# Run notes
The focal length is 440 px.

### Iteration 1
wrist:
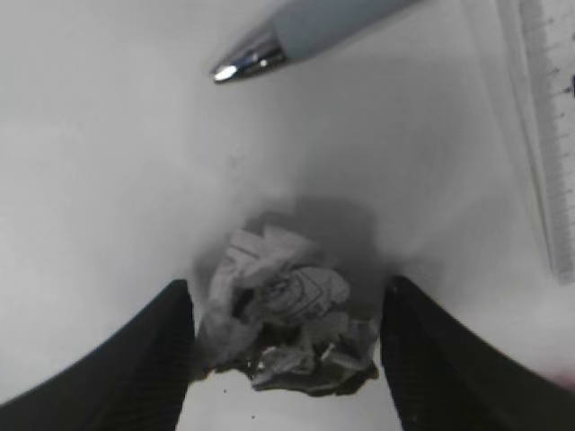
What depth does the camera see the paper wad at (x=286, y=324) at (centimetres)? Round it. 10 centimetres, roughly.
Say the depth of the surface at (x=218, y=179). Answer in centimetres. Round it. Roughly 11 centimetres from the viewpoint.
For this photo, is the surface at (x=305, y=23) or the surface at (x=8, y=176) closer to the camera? The surface at (x=305, y=23) sits closer.

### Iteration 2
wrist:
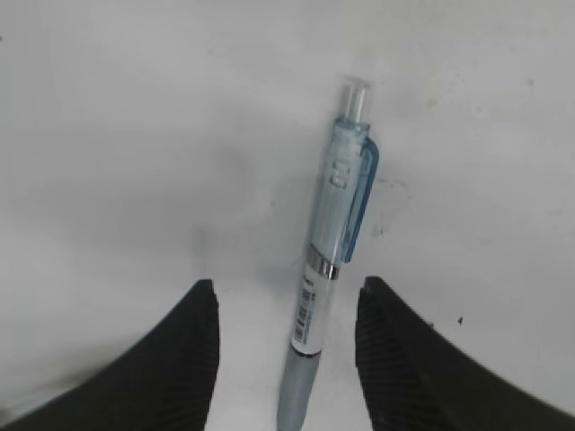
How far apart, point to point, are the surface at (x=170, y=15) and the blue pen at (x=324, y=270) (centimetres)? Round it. About 9 centimetres, straight-line.
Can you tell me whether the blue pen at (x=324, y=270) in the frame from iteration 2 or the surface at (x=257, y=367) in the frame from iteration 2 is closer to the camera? The closer one is the blue pen at (x=324, y=270) in the frame from iteration 2.
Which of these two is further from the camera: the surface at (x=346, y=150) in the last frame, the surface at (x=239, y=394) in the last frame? Farther: the surface at (x=239, y=394) in the last frame
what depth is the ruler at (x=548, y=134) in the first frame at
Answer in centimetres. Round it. About 10 centimetres from the camera.
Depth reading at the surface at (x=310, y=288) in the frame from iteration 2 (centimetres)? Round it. Roughly 15 centimetres from the viewpoint.
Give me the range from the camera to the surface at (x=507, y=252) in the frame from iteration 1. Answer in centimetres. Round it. Looks like 11 centimetres.
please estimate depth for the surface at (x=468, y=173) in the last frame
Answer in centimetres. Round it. I'd say 14 centimetres.
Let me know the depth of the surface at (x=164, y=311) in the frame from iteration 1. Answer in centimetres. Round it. The camera is 10 centimetres from the surface at (x=164, y=311) in the frame from iteration 1.
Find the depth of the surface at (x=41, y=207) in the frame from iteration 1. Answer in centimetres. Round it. Approximately 12 centimetres.
